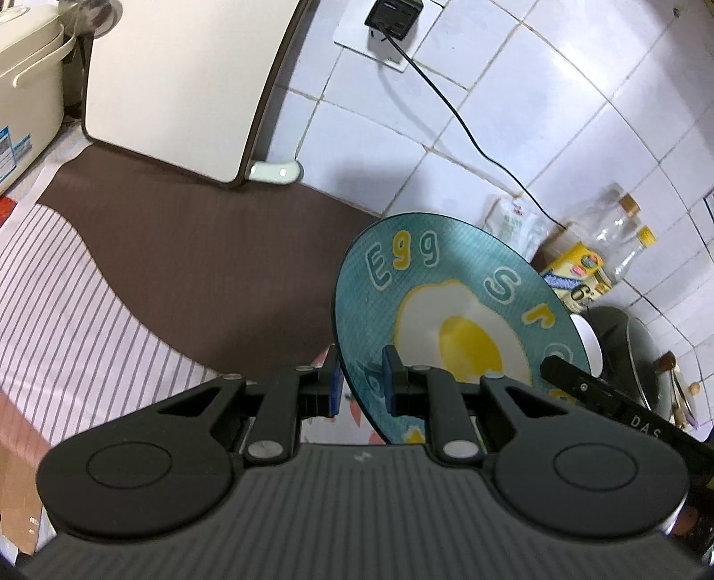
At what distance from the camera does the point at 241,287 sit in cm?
33.5

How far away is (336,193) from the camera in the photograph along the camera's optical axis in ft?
1.580

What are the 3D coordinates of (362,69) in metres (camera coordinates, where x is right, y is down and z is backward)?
(0.002, -0.237, -0.332)

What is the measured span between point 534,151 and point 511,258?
228 mm

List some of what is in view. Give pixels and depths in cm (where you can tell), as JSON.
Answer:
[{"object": "dark lidded pan", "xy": [643, 352]}, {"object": "fried egg", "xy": [451, 285], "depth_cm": 23.5}, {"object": "brown mat", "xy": [201, 267], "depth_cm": 32.5}, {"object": "black charger", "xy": [393, 17], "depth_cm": 22.1}, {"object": "cream rice cooker", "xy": [22, 89]}]

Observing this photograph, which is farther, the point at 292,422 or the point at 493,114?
the point at 493,114

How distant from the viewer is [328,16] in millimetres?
282

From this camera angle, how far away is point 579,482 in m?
0.042

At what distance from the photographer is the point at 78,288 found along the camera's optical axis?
9.70 inches

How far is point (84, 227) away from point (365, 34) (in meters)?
0.381

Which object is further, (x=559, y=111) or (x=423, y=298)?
(x=559, y=111)

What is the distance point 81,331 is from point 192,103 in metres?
0.279

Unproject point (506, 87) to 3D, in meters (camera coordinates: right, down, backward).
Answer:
(0.173, -0.222, -0.320)

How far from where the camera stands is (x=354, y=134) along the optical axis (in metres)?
0.405

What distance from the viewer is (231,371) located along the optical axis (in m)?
0.283

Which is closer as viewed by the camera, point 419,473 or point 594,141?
point 419,473

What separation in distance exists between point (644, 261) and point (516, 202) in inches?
14.17

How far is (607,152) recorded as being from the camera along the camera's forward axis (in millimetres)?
347
